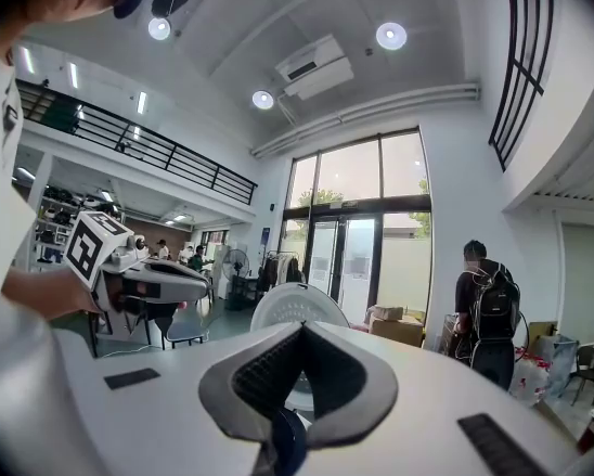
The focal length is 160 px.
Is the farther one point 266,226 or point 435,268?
point 266,226

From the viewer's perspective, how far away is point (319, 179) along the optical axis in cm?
411.9

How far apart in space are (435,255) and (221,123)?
589.8 centimetres

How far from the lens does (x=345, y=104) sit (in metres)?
3.425

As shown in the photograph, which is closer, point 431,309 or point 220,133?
point 431,309

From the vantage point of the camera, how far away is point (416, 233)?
249.7cm

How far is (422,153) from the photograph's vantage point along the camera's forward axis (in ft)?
8.567

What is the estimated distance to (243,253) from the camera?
4.543m

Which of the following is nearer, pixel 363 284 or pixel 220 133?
pixel 363 284

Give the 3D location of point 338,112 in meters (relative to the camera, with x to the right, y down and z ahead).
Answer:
(0.945, -2.957, 3.220)

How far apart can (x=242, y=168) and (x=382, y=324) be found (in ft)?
17.303

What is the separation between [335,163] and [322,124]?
41.80 inches

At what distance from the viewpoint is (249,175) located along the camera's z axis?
16.580 ft

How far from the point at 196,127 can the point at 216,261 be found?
3891mm

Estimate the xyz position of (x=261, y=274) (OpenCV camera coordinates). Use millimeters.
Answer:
(-857, 889, 3859)

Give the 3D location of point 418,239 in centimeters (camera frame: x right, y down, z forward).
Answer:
(213.9, 1.1, 245.1)

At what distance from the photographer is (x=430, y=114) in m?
2.332

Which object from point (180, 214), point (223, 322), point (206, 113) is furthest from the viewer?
point (180, 214)

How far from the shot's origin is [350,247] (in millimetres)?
3208

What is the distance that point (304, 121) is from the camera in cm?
419.5

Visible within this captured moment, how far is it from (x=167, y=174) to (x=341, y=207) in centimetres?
397.1

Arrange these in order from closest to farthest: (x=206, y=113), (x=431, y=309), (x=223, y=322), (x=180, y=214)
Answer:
1. (x=431, y=309)
2. (x=223, y=322)
3. (x=206, y=113)
4. (x=180, y=214)

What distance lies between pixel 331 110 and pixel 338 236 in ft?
11.176
